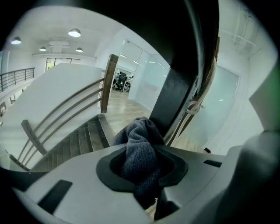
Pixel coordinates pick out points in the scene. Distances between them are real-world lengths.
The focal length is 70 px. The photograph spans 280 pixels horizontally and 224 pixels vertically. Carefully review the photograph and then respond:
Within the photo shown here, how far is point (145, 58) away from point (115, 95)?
2.299m

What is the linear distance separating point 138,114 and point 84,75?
1.705 meters

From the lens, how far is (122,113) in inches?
70.23

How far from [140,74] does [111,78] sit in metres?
2.146

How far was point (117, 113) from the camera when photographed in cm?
170.6

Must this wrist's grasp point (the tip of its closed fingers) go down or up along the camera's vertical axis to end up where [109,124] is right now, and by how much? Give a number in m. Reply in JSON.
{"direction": "down", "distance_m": 0.206}

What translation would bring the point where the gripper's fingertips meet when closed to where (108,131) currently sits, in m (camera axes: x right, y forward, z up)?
(-0.555, 0.943, -0.296)

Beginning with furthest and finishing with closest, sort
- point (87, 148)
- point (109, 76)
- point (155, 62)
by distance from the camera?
point (155, 62), point (109, 76), point (87, 148)

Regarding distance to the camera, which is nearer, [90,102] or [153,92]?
[90,102]

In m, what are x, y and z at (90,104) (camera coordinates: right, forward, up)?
(-1.090, 1.238, 0.142)

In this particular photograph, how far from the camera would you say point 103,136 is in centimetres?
108.5

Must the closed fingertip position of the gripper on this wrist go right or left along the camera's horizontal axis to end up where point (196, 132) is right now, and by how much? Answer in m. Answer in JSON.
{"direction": "right", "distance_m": 1.678}

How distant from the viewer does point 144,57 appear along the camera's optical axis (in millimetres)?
2561

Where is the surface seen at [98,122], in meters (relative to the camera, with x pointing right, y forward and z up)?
(-0.929, 1.305, -0.243)

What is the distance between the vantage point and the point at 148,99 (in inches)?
113.69

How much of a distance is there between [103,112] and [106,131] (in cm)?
59.7

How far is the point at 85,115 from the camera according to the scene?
1256 millimetres

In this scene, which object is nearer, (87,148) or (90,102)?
(87,148)

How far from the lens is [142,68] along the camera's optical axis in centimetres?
280.4

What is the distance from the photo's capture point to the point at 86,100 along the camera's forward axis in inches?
45.78

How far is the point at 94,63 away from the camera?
14.957ft

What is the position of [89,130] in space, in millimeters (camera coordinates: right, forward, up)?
(-998, 1070, -377)

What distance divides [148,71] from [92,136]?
10.398ft

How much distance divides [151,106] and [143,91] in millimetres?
818

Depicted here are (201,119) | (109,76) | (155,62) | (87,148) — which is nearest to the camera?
(87,148)

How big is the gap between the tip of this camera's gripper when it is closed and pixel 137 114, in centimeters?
195.0

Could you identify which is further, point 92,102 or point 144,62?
point 144,62
